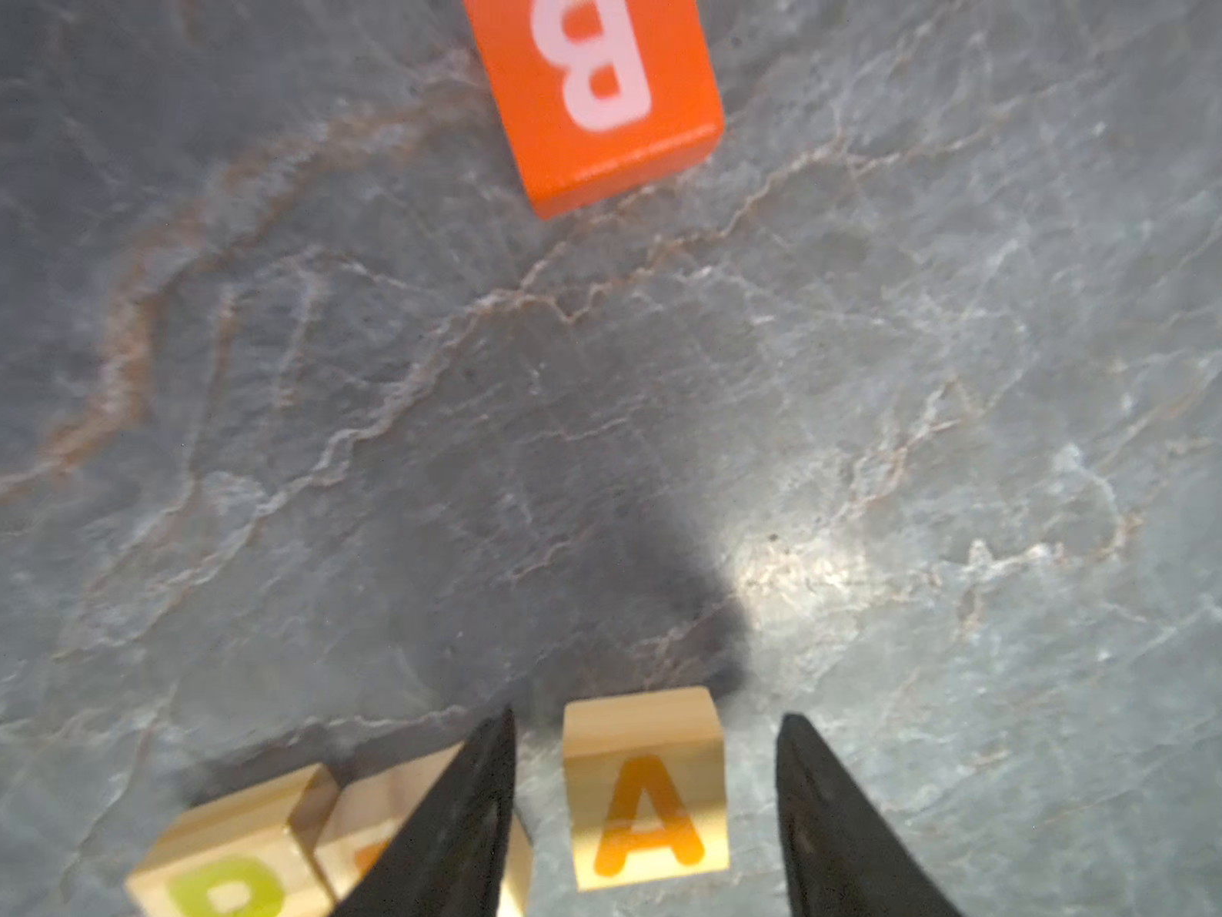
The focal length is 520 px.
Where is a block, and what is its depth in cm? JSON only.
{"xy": [642, 745], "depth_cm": 9.4}
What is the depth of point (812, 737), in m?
0.086
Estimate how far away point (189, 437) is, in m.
0.089
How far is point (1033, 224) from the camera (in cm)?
9.5
